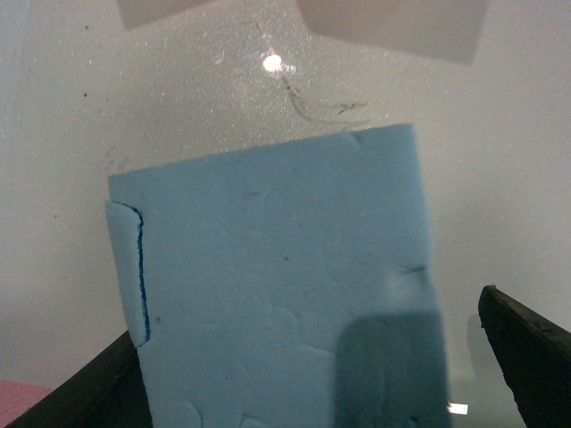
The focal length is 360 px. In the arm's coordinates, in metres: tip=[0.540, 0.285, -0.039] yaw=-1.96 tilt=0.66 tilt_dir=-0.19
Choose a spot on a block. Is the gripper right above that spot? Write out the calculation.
Block: at (277, 295)
Going straight down, the gripper lands at: (314, 298)
Error right in the picture ≈ -0.005 m
Error up in the picture ≈ 0.004 m
Picture right, in the arm's axes = (cos(yaw), sin(yaw)) = (cos(-1.96), sin(-1.96)) = (-0.379, -0.925)
Picture up, in the arm's axes = (-sin(yaw), cos(yaw)) = (0.925, -0.379)
Move = error right · picture right + error up · picture up = -0.005 · (-0.379, -0.925) + 0.004 · (0.925, -0.379) = (0.006, 0.003) m
Goal = tip + move = (0.540, 0.285) + (0.006, 0.003) = (0.546, 0.288) m
Distance to move = √(0.006² + 0.003²) = 0.007 m
Lined up (within 0.02 m)? 0.007 < 0.02, so yes
